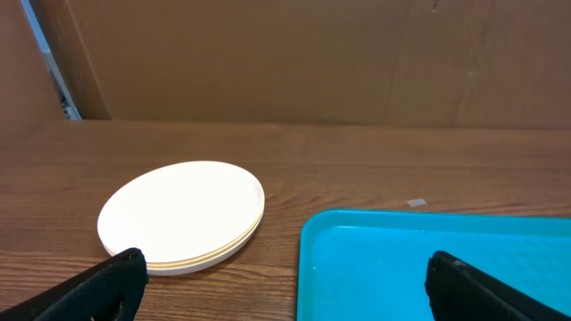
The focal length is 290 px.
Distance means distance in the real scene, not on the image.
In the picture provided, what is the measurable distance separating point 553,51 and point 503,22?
11.6cm

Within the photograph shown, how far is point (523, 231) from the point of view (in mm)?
329

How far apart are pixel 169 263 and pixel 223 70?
409 mm

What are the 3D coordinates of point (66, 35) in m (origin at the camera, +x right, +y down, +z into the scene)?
(-0.446, -0.255, 0.579)

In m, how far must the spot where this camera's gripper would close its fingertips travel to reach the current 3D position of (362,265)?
0.228

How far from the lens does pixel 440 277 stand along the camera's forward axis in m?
0.088

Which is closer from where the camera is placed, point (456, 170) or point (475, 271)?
point (475, 271)

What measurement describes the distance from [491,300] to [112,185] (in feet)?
1.535

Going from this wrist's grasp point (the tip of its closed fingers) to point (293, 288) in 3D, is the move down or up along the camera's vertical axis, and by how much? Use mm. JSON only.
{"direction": "down", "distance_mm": 87}

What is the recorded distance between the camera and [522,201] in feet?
1.274

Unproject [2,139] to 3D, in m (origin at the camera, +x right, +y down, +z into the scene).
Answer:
(-0.548, -0.042, 0.552)

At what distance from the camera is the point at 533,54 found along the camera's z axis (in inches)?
20.55

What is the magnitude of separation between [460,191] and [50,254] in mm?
514

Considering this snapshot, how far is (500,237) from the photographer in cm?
32.6

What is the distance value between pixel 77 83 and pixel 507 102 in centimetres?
90.8

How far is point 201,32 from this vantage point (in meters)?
0.542

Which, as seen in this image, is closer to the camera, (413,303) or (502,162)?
(413,303)

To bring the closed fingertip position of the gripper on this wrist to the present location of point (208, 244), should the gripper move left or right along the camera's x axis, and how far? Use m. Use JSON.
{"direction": "left", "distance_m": 0.084}

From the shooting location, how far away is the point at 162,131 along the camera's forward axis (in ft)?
1.927

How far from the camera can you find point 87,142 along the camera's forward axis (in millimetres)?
545

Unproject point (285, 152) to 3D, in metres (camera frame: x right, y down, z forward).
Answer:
(-0.004, -0.016, 0.511)

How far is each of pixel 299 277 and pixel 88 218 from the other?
0.280 metres

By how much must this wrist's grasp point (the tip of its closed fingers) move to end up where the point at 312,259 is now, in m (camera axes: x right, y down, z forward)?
(0.028, 0.069, 0.206)

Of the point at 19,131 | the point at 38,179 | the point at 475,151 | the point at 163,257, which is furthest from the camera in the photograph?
the point at 19,131

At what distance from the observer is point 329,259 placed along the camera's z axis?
11.88 inches

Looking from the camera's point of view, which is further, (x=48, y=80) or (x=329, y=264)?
(x=48, y=80)

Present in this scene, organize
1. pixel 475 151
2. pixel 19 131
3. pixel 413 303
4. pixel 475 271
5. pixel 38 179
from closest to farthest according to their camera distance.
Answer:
pixel 475 271 → pixel 413 303 → pixel 38 179 → pixel 475 151 → pixel 19 131
